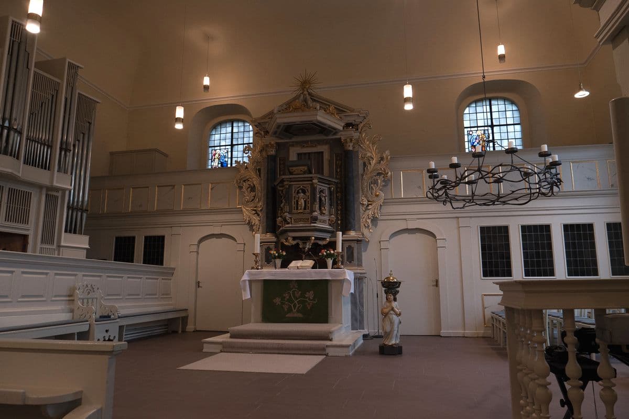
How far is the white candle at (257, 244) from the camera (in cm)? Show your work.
Opposite edges: (257, 233), (257, 253)
Physical size ≈ 39.3 cm
Apparent size = 253 - 233 = 20 px
Focal length ≈ 470 px
Distance from the camera = focal length * physical size / apparent size = 470 * 39.3 / 20 = 923.5 cm
